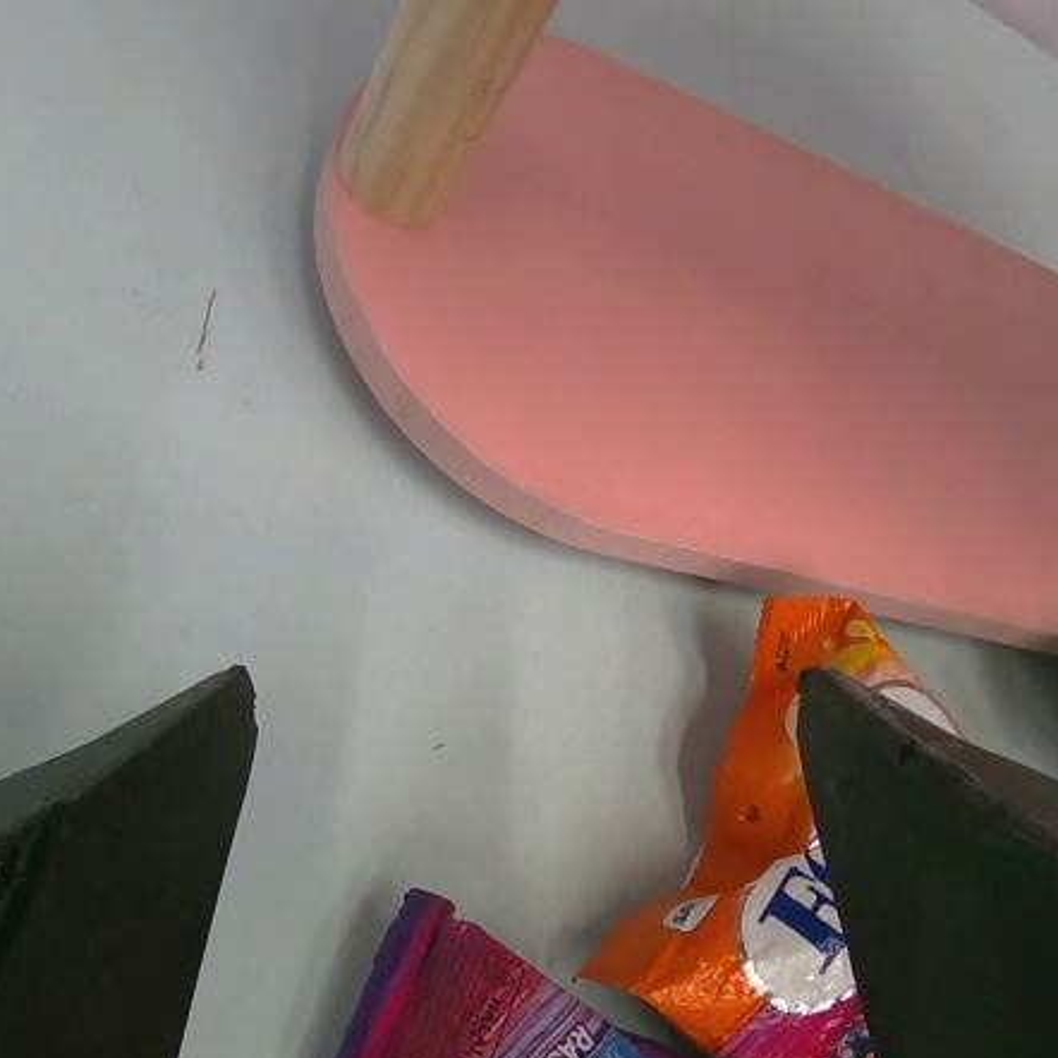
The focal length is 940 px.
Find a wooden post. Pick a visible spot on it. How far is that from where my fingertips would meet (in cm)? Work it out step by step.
Where the fingertips would meet: at (520, 693), depth ~ 14.9 cm
Wooden post: at (453, 58), depth ~ 20.0 cm
Forward = object depth - fingertip depth = 20.0 - 14.9 = 5.1 cm
Right of the fingertips ~ -1.5 cm
Down from the fingertips ~ -13.1 cm
Straight-line distance = sqrt(forward**2 + right**2 + down**2) = sqrt(5.1**2 + (-1.5)**2 + (-13.1)**2) = 14.1 cm
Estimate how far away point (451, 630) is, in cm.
24.3
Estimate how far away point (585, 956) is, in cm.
22.8
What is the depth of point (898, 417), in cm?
31.7
